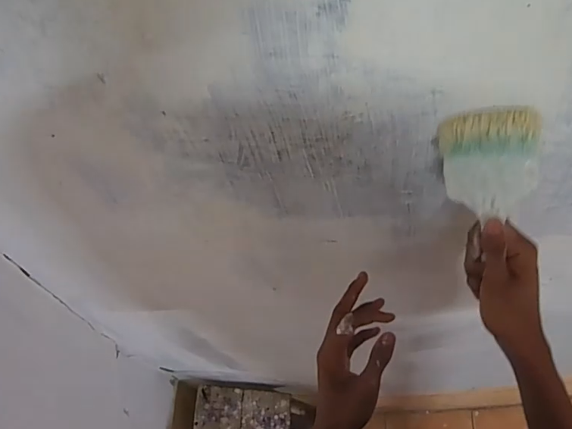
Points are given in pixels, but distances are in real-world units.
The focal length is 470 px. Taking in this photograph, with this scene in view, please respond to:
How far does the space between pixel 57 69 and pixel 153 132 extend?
0.312ft

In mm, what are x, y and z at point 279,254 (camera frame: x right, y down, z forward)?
(-8, 44, 524)

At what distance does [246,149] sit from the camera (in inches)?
14.57

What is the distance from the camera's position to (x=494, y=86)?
28.0cm

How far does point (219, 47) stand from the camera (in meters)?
0.284

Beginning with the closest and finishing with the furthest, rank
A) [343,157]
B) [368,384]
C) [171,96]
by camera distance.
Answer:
[171,96] → [343,157] → [368,384]

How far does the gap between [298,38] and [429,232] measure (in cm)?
25.2

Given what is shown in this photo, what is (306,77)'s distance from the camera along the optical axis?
29.9 centimetres

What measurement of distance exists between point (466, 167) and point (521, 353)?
18.1cm

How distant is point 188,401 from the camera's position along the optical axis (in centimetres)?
129.7

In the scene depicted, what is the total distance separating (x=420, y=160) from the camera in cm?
35.4

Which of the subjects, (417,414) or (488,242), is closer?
(488,242)

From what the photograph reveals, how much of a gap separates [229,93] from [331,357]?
0.879 feet

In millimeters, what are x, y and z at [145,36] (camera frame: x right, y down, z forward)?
(-98, -111, 282)

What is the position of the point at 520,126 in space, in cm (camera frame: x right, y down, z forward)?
(16.3, -6.0, 29.3)

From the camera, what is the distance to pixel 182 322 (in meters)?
0.821

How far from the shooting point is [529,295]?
35.5cm

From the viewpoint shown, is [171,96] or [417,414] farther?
[417,414]

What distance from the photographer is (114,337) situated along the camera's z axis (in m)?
0.962

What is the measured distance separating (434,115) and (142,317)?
0.684 meters

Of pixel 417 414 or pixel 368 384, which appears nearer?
pixel 368 384

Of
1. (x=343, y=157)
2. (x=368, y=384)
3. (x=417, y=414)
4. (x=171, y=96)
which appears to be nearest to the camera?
(x=171, y=96)

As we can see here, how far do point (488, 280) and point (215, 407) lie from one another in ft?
3.262
